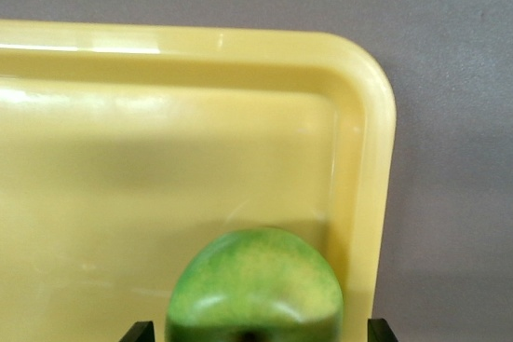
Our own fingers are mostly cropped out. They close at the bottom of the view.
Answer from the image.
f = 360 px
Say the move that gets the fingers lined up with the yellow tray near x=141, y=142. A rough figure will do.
7 centimetres left and 8 centimetres up.
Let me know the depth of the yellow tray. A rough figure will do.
Somewhere near 19 centimetres.
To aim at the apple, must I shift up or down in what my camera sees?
Go up.
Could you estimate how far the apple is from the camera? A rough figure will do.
Roughly 14 centimetres from the viewpoint.
